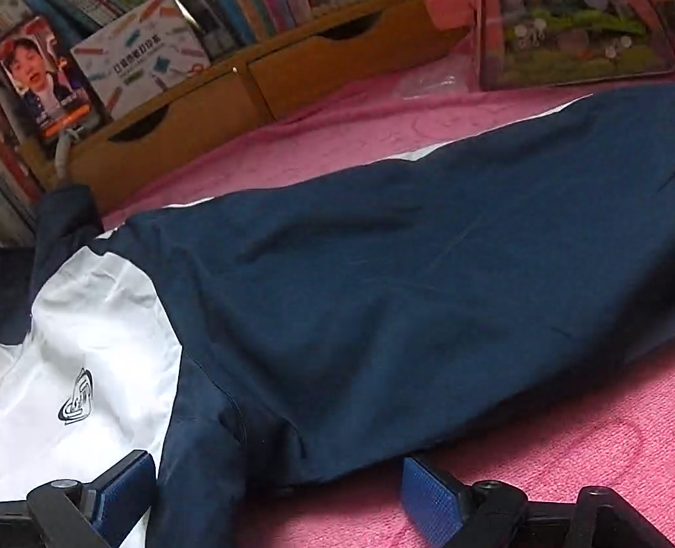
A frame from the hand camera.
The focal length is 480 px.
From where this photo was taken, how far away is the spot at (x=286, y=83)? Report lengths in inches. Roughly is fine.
~19 inches

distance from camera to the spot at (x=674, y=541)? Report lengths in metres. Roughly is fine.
~0.11 metres

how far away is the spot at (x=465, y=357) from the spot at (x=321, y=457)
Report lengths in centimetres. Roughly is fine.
~6 centimetres

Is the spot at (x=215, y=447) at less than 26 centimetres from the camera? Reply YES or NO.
YES

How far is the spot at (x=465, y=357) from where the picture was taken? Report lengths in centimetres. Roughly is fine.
~16 centimetres

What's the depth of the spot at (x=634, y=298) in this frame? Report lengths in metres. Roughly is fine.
~0.15 metres

